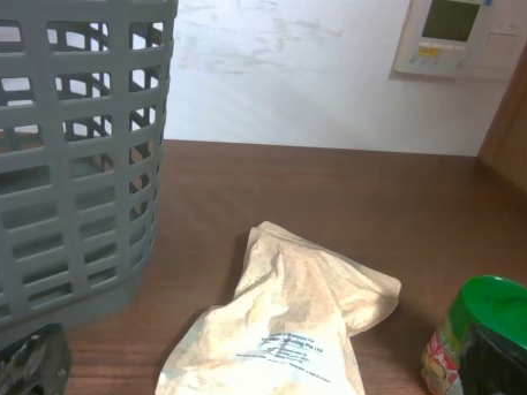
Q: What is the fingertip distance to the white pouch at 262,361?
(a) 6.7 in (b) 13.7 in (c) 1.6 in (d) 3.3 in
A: (a)
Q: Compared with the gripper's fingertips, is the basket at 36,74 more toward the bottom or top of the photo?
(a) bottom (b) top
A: (b)
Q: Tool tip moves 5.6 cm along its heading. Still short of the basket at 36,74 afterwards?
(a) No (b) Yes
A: (b)
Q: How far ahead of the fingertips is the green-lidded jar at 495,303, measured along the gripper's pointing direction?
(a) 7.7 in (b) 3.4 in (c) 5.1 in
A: (c)
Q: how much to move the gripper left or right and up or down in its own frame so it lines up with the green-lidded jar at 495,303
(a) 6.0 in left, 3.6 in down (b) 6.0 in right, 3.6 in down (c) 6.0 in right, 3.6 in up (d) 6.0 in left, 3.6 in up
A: (b)
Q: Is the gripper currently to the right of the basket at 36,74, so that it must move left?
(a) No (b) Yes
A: (b)
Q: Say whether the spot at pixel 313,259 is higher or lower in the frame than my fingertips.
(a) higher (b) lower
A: (a)
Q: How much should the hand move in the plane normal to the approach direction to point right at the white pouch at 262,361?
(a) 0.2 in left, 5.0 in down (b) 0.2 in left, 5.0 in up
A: (a)
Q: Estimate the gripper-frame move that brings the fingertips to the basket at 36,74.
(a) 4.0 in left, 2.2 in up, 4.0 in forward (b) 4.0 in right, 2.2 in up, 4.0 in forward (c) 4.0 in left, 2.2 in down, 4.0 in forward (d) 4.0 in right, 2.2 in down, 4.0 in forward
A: (a)
